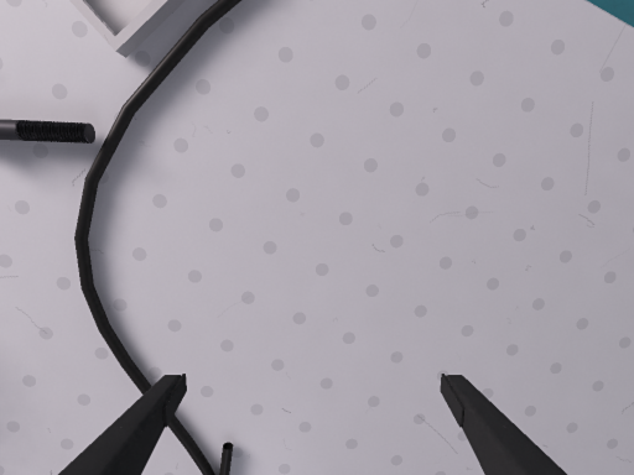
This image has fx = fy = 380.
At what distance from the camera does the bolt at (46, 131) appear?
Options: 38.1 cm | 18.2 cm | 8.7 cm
18.2 cm
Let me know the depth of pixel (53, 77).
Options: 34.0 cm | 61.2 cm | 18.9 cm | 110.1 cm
18.9 cm
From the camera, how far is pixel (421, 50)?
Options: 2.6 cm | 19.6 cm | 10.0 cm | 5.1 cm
19.6 cm
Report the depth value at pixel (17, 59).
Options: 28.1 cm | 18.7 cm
18.7 cm
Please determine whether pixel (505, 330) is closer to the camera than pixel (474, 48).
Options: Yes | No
No
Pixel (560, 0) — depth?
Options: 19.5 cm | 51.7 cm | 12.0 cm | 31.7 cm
19.5 cm
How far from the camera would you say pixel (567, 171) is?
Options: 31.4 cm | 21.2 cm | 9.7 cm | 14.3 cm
21.2 cm
